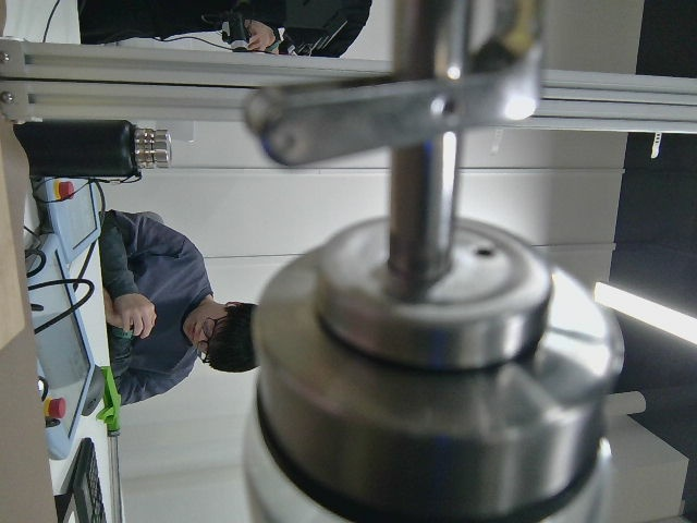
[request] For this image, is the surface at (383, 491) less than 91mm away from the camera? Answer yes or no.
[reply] No.
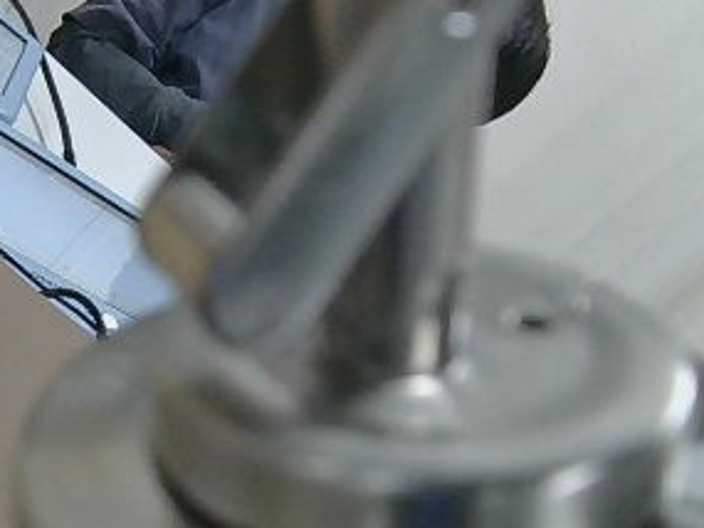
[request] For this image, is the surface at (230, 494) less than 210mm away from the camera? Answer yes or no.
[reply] Yes.
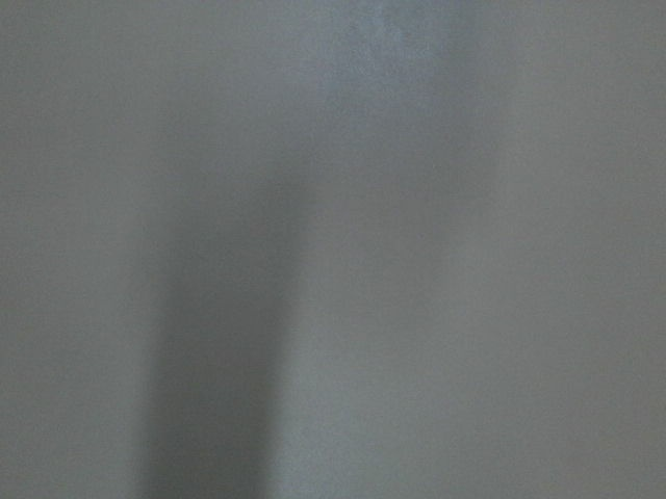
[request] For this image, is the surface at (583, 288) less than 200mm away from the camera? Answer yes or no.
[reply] No.
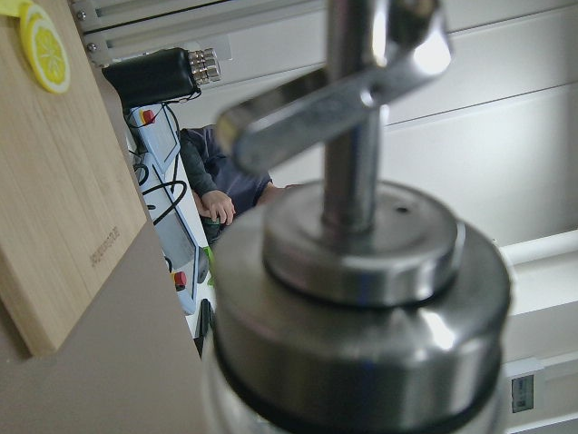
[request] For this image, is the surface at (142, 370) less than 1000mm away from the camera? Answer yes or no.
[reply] Yes.
